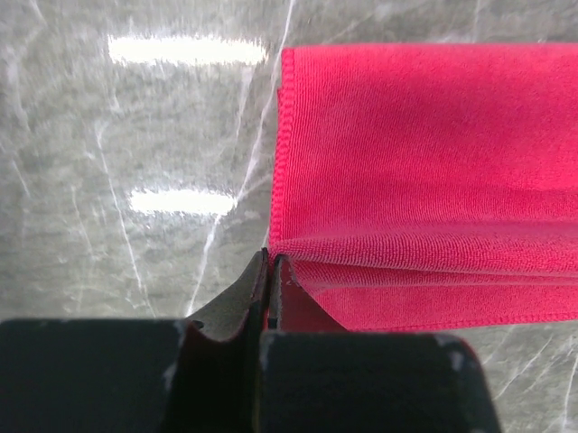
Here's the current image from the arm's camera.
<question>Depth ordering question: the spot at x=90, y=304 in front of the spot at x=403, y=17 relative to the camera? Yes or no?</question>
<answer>No.</answer>
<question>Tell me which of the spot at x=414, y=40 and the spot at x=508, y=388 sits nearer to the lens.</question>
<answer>spot at x=414, y=40</answer>
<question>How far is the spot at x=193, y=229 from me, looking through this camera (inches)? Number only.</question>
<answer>8.0</answer>
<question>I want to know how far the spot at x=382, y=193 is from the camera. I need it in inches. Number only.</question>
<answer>7.2</answer>
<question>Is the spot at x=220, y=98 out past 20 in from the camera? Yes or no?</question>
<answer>No.</answer>
